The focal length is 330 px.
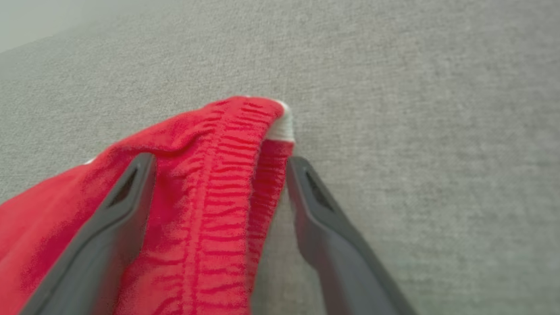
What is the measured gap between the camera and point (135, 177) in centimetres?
8.7

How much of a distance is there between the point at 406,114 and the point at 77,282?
120mm

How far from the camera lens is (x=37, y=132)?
8.04 inches

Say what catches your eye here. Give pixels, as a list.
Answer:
- elastic waistband [212, 190]

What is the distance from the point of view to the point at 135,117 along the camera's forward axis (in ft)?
0.59

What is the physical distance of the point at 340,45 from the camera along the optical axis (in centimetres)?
16.6

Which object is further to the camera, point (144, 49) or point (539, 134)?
point (144, 49)

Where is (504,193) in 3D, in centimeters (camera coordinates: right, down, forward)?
(6.5, 1.0, 10.8)

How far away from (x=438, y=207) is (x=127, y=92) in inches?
6.93

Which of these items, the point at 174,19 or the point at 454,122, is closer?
the point at 454,122

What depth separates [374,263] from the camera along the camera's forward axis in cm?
7.4

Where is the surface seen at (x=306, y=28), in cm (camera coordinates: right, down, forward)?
(1.4, -7.0, 18.2)

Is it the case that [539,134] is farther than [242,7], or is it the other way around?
[242,7]

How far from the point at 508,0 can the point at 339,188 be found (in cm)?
11.4

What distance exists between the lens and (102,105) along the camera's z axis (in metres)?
0.20

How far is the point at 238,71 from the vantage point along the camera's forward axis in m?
0.18

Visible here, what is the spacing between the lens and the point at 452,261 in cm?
10.1

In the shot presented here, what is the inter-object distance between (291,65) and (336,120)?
0.04 meters
